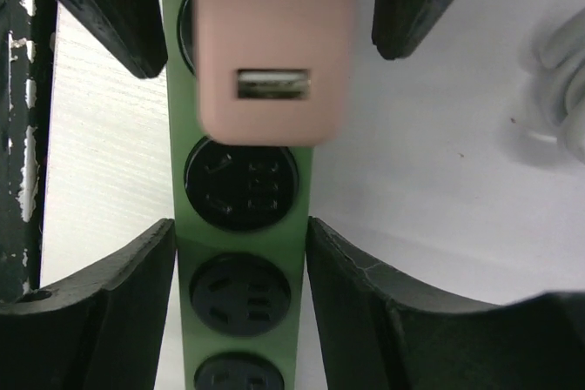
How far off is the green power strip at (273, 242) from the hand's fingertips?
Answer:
approximately 0.9 in
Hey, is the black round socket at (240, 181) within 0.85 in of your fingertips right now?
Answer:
no
